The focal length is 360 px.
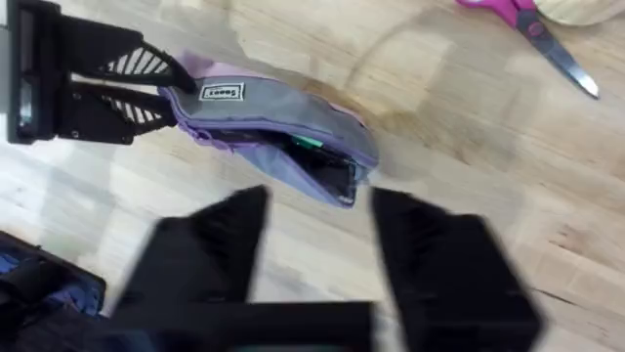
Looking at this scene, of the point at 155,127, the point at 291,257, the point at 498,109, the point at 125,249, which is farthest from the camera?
the point at 125,249

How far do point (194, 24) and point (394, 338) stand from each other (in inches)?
18.25

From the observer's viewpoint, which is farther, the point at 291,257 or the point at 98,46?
the point at 291,257

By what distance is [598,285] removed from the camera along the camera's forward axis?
39.9cm

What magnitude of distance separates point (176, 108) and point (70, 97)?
0.073 meters

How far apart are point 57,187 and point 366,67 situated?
0.473 metres

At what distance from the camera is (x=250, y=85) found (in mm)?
330

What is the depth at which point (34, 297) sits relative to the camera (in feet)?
1.705

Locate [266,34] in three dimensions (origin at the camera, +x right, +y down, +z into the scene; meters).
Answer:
(-0.056, -0.151, 0.396)

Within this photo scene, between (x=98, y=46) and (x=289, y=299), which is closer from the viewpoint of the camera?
(x=98, y=46)

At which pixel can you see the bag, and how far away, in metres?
(264, 111), 0.302 metres

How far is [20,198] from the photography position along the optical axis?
54.2cm

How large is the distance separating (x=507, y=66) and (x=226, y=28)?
11.86 inches

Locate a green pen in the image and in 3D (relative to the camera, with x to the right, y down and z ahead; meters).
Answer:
(307, 144), at (-0.009, -0.025, 0.332)

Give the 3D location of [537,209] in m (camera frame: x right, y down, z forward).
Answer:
(0.241, 0.042, 0.389)

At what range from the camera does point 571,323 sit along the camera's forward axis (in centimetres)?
41.8

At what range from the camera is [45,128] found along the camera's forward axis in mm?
258

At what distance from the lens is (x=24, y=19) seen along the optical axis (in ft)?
0.764

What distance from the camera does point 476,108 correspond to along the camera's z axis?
14.67 inches
